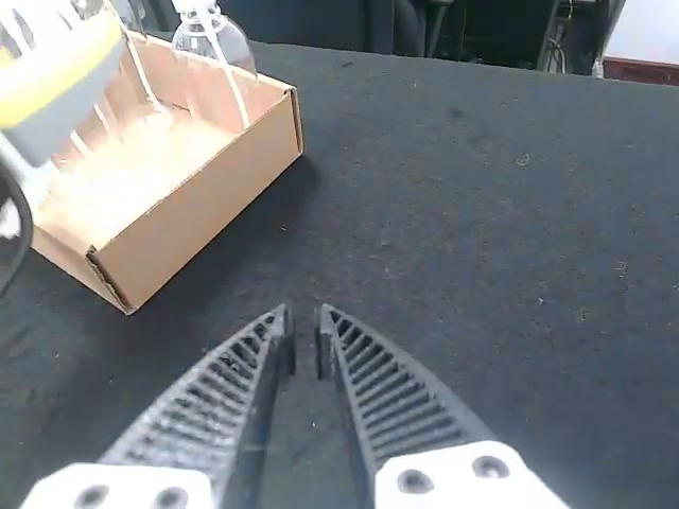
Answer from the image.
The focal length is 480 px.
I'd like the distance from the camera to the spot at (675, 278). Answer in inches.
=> About 9.2 inches.
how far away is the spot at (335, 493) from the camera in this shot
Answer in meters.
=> Around 0.187 meters.
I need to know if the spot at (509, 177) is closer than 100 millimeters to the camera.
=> no
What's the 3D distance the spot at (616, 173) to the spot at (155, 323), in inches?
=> I'd say 10.4 inches.
